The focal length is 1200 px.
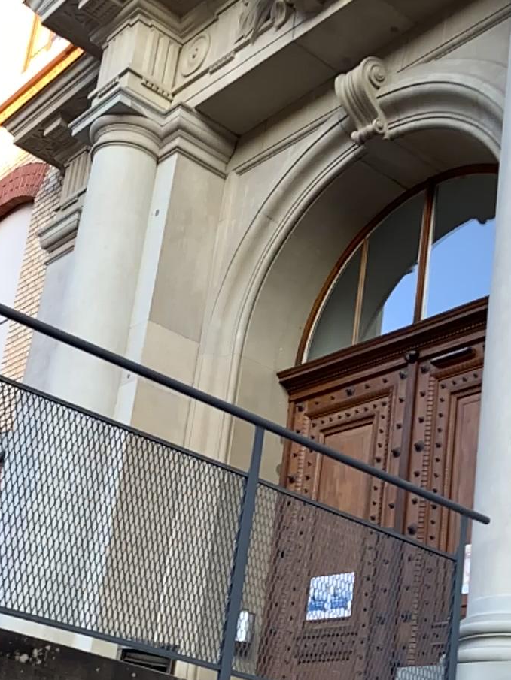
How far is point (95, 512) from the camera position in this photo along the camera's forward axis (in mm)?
3580

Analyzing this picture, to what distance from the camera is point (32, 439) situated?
3498 mm

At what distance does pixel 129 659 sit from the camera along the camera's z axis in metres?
3.02

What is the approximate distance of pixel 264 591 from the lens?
3.94 metres

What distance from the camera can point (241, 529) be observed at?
396 cm
